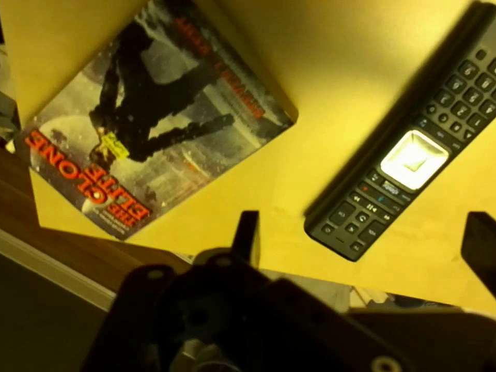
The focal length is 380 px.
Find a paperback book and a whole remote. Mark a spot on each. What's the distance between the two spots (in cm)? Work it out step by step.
Paperback book: pixel (151, 119), depth ≈ 24.0 cm
Whole remote: pixel (428, 119), depth ≈ 22.2 cm
Offset in the image plane ≈ 16.8 cm
Depth offset = 24.0 - 22.2 = 1.8 cm
Total distance = √(offset in the image plane² + depth offset²) = √(16.8² + 1.8²) = 16.9 cm
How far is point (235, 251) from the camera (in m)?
0.125
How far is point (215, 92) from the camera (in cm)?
22.9
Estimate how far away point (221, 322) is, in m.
0.117
